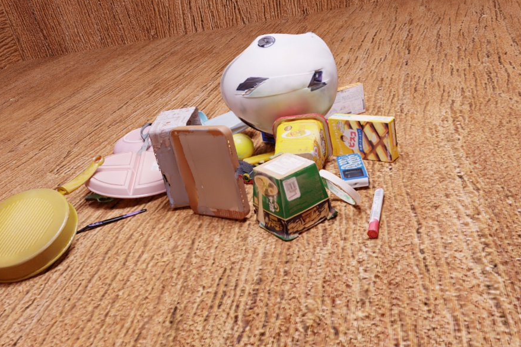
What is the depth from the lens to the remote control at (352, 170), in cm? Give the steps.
Edges: (348, 153), (357, 187)
Real size parallel to the image plane ≈ 6.8 cm
Size in pixels = √((357 − 348)² + (187 − 153)²) = 35 px
Focal length ≈ 540 px
Depth = focal length × real size ÷ size in pixels = 540 × 6.8 ÷ 35 = 104.9 cm
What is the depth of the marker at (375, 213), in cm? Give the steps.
Edges: (379, 188), (372, 238)
Real size parallel to the image plane ≈ 8.5 cm
Size in pixels = √((379 − 372)² + (238 − 188)²) = 50 px
Depth = focal length × real size ÷ size in pixels = 540 × 8.5 ÷ 50 = 91.8 cm
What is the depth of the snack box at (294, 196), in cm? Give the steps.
Edges: (263, 163), (297, 236)
Real size parallel to the image plane ≈ 13.9 cm
Size in pixels = √((297 − 263)² + (236 − 163)²) = 81 px
Depth = focal length × real size ÷ size in pixels = 540 × 13.9 ÷ 81 = 92.7 cm
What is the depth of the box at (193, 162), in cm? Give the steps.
Edges: (183, 108), (210, 215)
Real size parallel to the image plane ≈ 21.3 cm
Size in pixels = √((210 − 183)² + (215 − 108)²) = 110 px
Depth = focal length × real size ÷ size in pixels = 540 × 21.3 ÷ 110 = 104.6 cm
